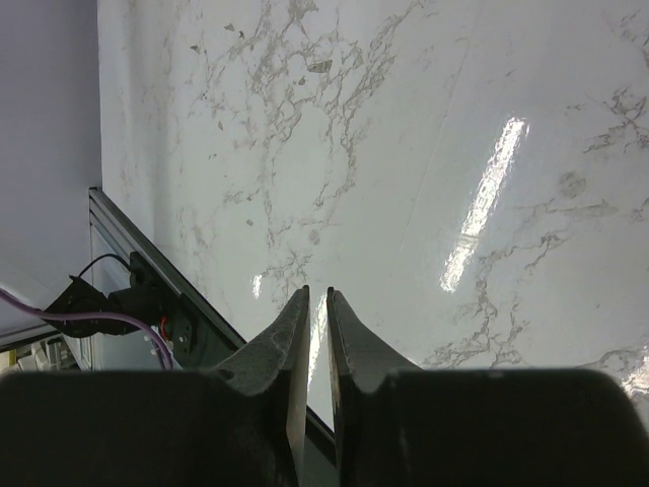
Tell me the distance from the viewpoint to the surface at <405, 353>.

~0.294 m.

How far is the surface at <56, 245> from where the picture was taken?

~0.757 m.

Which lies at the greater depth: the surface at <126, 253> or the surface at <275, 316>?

The surface at <126, 253>.

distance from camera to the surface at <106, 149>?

~0.646 m.

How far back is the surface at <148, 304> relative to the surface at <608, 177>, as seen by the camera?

~0.362 m.

